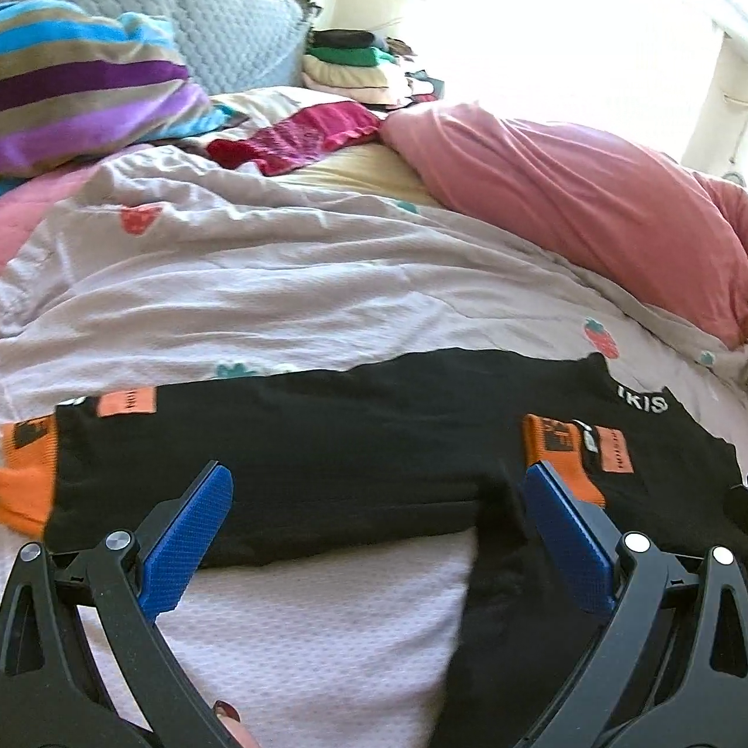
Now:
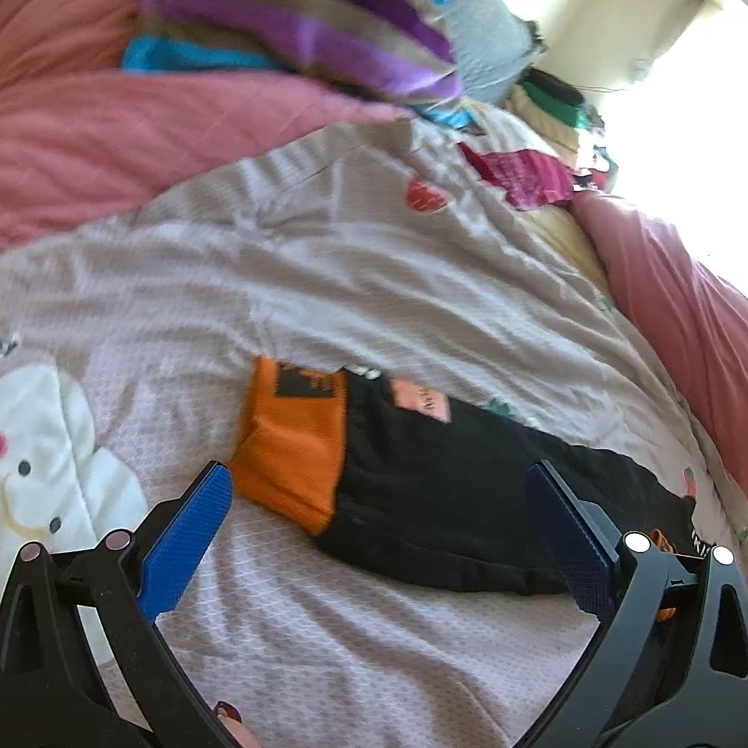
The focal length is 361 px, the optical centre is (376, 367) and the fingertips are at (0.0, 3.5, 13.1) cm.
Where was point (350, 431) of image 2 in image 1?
[59, 454]
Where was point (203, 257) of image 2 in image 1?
out of view
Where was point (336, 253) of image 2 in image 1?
[58, 314]
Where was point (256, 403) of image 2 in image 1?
[6, 459]
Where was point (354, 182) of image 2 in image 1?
[77, 244]
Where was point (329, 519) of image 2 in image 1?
[44, 526]
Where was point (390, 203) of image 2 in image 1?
[113, 242]
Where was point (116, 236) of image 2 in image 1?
out of view
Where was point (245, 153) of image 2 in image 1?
out of view
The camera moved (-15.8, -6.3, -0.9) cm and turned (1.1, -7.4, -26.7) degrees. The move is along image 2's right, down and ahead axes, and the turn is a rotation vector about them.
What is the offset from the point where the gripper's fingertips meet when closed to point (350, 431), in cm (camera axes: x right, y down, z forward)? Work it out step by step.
Match in image 1: (59, 454)
Lens distortion: too large to triangulate
Depth by eye ≈ 18.0 cm
Right of the camera = (x − centre x) × depth ÷ focal length = (350 − 376) × 18.0 ÷ 361 = -1.3 cm
Down from the camera = (y − centre y) × depth ÷ focal length = (431 − 367) × 18.0 ÷ 361 = 3.2 cm
From the fingertips = (right, down, depth) − fingertips = (-1.3, 3.2, 18.0) − (0.0, 3.5, 13.1) = (-1.3, -0.3, 4.9) cm
Would the fingertips close on that exact spot? no
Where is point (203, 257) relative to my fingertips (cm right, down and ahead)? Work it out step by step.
Match in image 1: out of view, so can't triangulate
Depth by eye ≈ 19.6 cm
Right of the camera ≈ -10.6 cm
Down from the camera ≈ -6.8 cm
From the fingertips = (right, down, depth) − fingertips = (-10.6, -6.8, 19.6) − (0.0, 3.5, 13.1) = (-10.6, -10.3, 6.5) cm
Would the fingertips close on that exact spot? no
